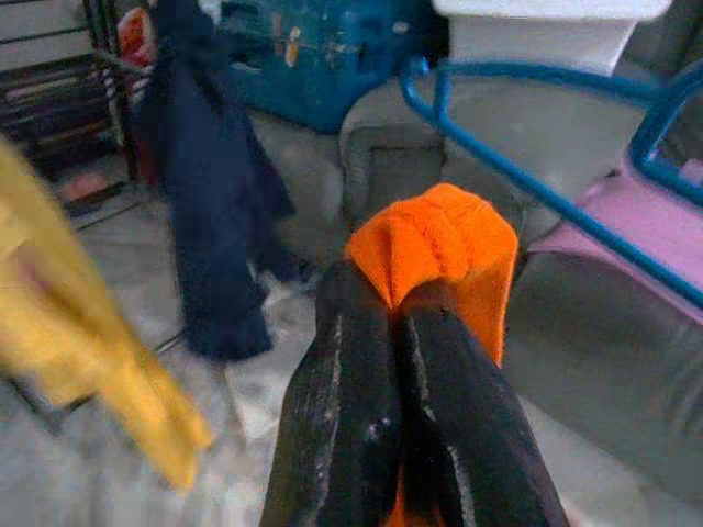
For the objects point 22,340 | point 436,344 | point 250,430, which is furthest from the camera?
point 250,430

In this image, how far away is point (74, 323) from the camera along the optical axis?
0.380 m

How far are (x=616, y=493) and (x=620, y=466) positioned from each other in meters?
0.047

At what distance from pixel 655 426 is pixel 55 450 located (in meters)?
1.011

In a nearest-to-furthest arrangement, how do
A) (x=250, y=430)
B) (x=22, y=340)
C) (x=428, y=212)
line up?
(x=428, y=212) < (x=22, y=340) < (x=250, y=430)

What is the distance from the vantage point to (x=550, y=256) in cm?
62.1

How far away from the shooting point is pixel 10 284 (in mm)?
325

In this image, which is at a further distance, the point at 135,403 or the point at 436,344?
the point at 135,403

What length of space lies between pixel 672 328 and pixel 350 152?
0.540 m

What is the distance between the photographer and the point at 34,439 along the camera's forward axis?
840 mm

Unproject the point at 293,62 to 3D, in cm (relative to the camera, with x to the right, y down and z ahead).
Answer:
(-10.9, -36.9, 80.2)

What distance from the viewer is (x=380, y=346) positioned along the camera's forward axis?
0.218ft

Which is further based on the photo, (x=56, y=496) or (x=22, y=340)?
(x=56, y=496)

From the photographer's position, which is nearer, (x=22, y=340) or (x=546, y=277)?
(x=22, y=340)

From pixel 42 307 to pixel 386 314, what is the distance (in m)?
0.375

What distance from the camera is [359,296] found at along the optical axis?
75 millimetres

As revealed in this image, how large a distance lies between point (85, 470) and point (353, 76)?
846 mm

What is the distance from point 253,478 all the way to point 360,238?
80.8 centimetres

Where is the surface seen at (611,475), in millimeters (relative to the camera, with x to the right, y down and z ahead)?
(472, 386, 809)

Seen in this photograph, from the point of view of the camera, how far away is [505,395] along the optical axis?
0.204ft

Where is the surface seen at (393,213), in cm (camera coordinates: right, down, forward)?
(0.8, -1.0, 9.0)

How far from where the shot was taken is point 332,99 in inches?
31.47

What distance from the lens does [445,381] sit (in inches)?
2.47
